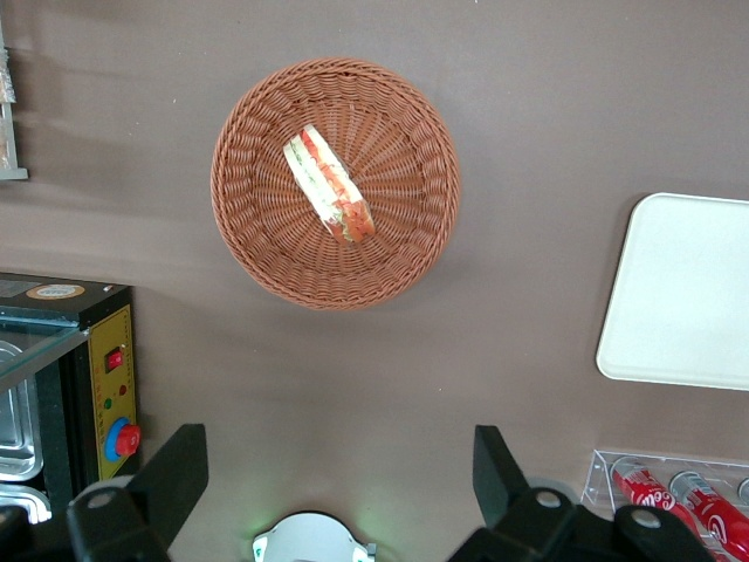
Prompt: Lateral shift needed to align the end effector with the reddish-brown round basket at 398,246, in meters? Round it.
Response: right 0.04

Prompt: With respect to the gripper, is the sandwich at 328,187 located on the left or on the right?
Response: left

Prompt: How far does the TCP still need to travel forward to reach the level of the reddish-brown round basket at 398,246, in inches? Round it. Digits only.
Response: 17

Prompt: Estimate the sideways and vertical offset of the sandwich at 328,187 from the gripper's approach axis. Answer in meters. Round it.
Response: left 0.04 and up 0.10

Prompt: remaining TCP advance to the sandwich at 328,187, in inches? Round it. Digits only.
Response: 13

